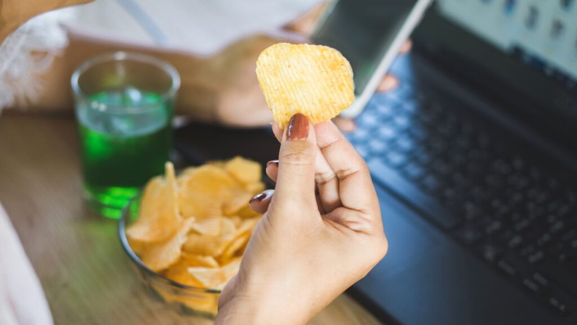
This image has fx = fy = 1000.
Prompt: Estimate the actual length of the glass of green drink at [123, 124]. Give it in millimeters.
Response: About 129 mm.

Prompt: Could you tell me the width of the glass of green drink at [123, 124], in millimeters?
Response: Approximately 75 mm.

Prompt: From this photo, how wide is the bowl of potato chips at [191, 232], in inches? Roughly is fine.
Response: It measures about 5 in.

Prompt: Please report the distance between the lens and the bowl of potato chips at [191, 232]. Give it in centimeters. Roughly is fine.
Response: Approximately 71 cm.

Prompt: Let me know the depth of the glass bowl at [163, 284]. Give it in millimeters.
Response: About 668 mm.

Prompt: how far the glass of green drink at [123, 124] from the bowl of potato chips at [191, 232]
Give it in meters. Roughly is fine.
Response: About 0.11 m apart.

